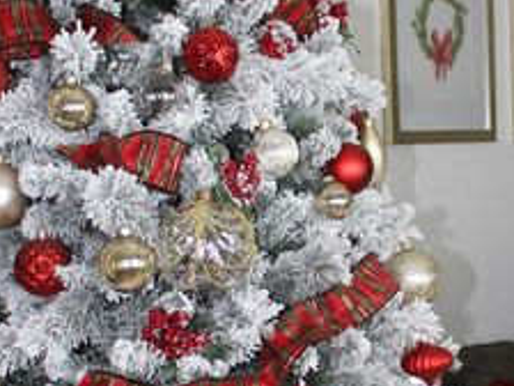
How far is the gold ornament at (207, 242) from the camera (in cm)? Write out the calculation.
Opposite edges: (157, 242), (256, 242)
Real span ≈ 12.3 cm
Span in pixels = 256 - 157 = 99 px
Focal length ≈ 1660 px
Depth = focal length · real span / span in pixels = 1660 · 12.3 / 99 = 206.2 cm
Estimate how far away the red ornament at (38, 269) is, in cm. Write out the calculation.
Opposite edges: (46, 238), (46, 299)
Real span ≈ 7.6 cm
Span in pixels = 299 - 238 = 61 px
Depth = focal length · real span / span in pixels = 1660 · 7.6 / 61 = 206.8 cm
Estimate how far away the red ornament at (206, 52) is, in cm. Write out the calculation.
Opposite edges: (210, 26), (210, 86)
Real span ≈ 7.5 cm
Span in pixels = 86 - 26 = 60 px
Depth = focal length · real span / span in pixels = 1660 · 7.5 / 60 = 207.5 cm
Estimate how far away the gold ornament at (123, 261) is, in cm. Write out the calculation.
Opposite edges: (97, 264), (156, 264)
Real span ≈ 7.1 cm
Span in pixels = 156 - 97 = 59 px
Depth = focal length · real span / span in pixels = 1660 · 7.1 / 59 = 199.8 cm
